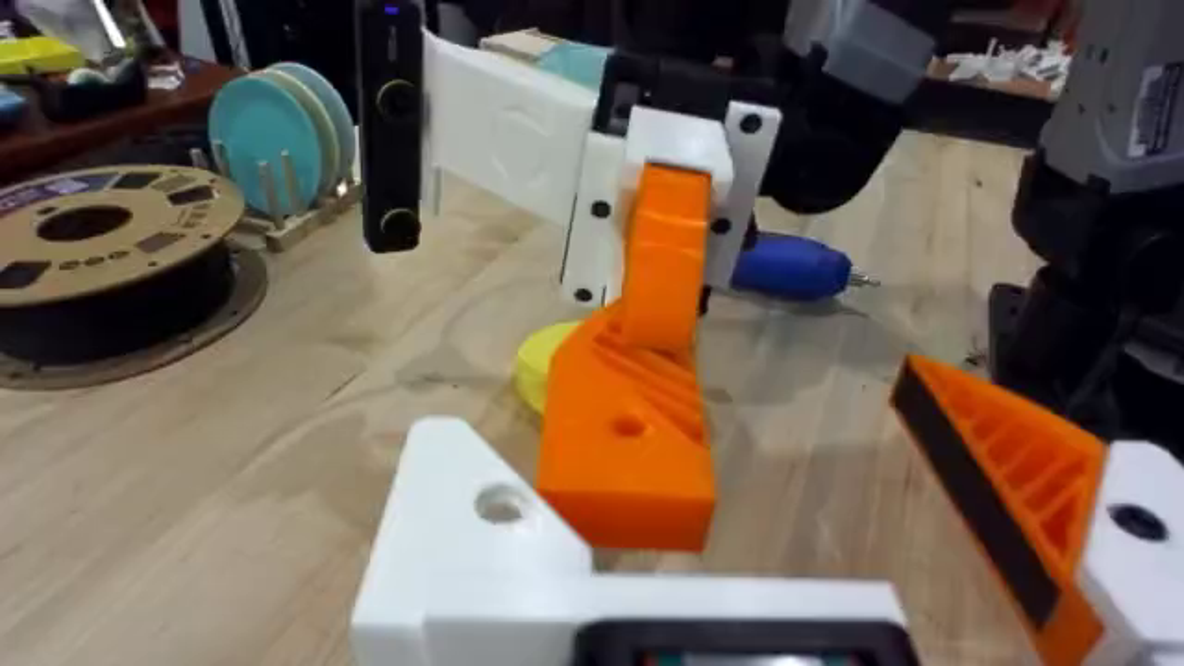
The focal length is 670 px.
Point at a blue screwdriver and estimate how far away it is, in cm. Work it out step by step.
Location: (796, 269)
Opposite edges: (802, 300), (814, 240)
Apparent size = √((814 - 802)² + (300 - 240)²) = 61 px
Real size ≈ 4.6 cm
Depth = focal length · real size / apparent size = 670 · 4.6 / 61 = 50.5 cm
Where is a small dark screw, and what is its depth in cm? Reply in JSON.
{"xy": [1140, 524], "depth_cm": 13.9}
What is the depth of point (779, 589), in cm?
10.0
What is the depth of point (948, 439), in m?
0.175
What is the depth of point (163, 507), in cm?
34.9
